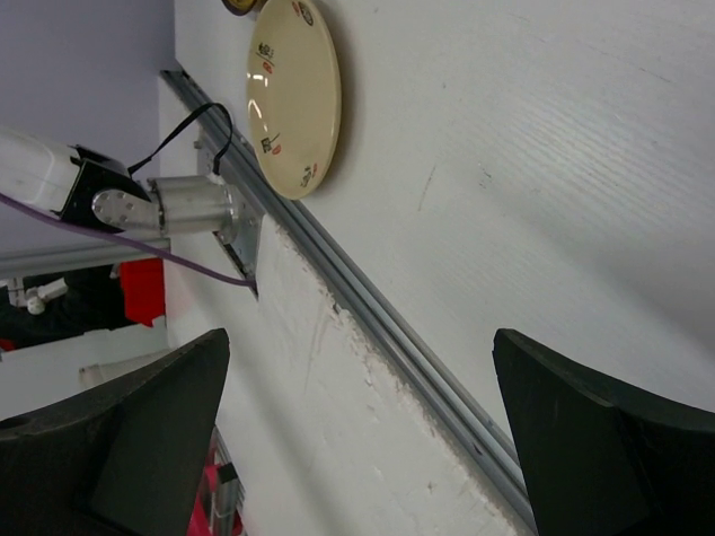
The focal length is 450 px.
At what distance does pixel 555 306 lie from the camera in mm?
199

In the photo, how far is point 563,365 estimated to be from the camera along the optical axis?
0.344ft

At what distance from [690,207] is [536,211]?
0.060m

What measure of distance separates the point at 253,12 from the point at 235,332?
382mm

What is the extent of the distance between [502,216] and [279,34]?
9.68 inches

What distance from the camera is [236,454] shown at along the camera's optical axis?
0.716 m

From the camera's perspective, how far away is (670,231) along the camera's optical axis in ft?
0.511

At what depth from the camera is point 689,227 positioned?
0.494 ft

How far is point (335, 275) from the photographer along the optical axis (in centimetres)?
35.8

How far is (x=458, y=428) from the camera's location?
10.54 inches

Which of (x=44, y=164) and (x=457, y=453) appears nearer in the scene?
(x=457, y=453)

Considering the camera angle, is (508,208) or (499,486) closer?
(508,208)

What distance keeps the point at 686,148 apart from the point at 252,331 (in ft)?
1.556

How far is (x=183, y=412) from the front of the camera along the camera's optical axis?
0.112 meters

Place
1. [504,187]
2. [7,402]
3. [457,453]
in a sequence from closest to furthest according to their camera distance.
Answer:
[504,187] → [457,453] → [7,402]

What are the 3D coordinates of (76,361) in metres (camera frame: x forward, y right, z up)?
(1.982, -1.260, -0.419)

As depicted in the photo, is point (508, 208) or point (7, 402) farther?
point (7, 402)

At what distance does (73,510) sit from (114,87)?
2.356ft

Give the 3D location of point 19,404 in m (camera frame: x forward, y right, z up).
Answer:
(1.799, -1.372, -0.554)

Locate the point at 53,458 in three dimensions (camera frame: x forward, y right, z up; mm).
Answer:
(66, -45, -28)

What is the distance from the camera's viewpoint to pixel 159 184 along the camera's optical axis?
0.463 m

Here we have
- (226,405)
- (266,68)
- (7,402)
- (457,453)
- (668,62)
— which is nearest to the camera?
(668,62)

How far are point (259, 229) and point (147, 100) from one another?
0.385m
